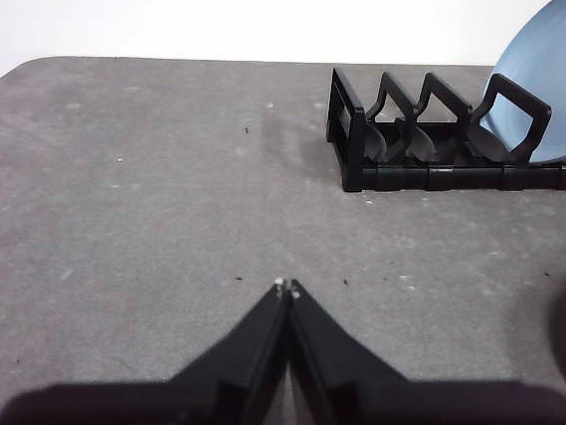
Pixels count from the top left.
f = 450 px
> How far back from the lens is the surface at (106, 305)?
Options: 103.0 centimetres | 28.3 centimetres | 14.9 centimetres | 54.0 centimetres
28.3 centimetres
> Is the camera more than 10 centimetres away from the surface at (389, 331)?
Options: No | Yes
Yes
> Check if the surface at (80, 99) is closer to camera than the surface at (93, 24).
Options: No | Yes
Yes
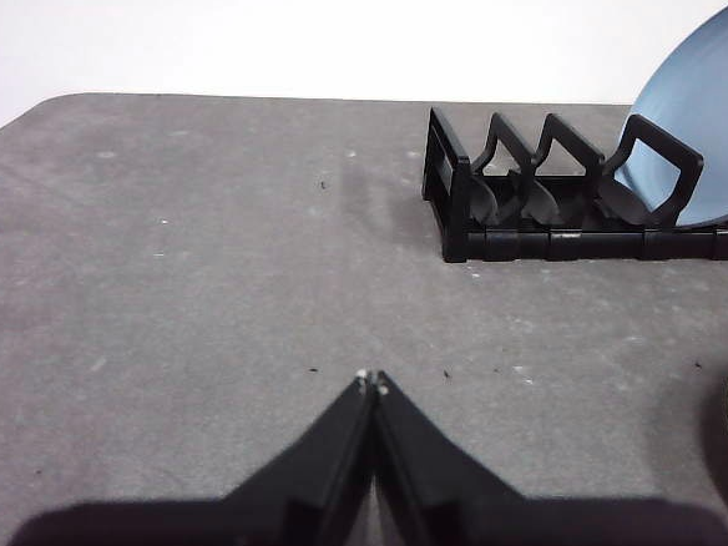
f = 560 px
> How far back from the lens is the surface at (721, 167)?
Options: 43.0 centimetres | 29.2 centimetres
43.0 centimetres
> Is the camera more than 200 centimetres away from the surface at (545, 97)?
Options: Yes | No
No
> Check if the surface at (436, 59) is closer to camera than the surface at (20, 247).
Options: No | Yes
No
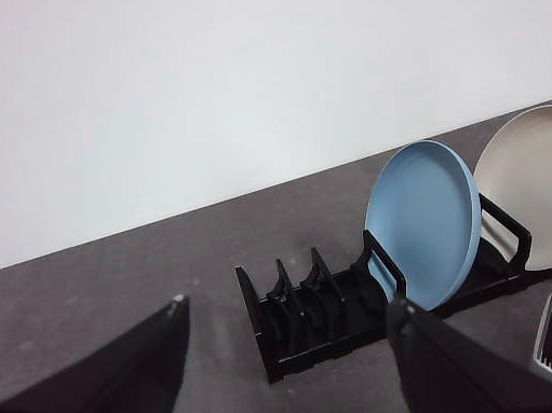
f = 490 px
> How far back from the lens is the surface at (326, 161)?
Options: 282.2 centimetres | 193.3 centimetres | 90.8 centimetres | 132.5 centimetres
90.8 centimetres
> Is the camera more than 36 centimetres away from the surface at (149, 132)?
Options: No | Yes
Yes
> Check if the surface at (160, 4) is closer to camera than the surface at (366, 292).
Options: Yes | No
No
